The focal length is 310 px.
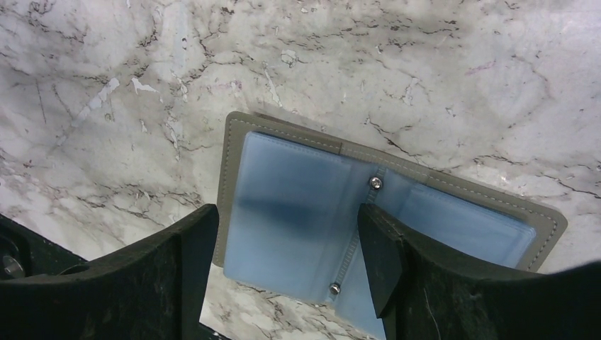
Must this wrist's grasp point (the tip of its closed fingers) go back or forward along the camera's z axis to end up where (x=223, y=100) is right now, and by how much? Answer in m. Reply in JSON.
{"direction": "forward", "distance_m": 0.019}

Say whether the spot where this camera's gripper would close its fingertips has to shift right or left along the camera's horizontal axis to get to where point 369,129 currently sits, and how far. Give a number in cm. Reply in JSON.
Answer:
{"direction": "right", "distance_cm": 3.8}

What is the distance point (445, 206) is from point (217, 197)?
0.431 feet

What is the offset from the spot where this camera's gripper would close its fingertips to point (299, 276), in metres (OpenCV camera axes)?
(0.005, 0.042, 0.028)

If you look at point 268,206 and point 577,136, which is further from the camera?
point 268,206

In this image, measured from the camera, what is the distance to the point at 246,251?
17.5 cm

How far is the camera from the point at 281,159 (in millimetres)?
150

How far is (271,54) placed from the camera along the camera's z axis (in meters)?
0.150

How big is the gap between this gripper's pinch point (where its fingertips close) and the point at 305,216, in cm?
1.4

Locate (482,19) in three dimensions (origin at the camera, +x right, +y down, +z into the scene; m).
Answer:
(0.069, -0.059, 0.117)

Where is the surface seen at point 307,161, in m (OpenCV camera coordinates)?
(0.002, -0.005, 0.147)

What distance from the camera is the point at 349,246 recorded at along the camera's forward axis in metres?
0.162

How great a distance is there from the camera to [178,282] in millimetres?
99

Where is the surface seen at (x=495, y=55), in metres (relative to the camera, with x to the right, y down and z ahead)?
(0.075, -0.046, 0.119)

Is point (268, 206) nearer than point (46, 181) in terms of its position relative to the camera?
Yes

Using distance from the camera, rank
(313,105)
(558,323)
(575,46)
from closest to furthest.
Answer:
(558,323) → (575,46) → (313,105)

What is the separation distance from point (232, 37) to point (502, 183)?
5.67 inches

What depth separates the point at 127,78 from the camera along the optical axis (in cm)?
18.6

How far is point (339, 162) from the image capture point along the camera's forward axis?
145mm

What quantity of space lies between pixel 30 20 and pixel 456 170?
272mm

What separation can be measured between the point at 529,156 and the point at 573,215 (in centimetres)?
3.2

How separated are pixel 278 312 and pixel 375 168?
0.129m

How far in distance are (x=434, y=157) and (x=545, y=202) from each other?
49 millimetres

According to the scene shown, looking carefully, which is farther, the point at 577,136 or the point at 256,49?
the point at 256,49

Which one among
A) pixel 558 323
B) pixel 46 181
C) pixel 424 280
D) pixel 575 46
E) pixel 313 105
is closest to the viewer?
pixel 558 323

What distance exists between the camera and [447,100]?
0.130 meters

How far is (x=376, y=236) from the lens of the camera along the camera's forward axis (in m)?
0.121
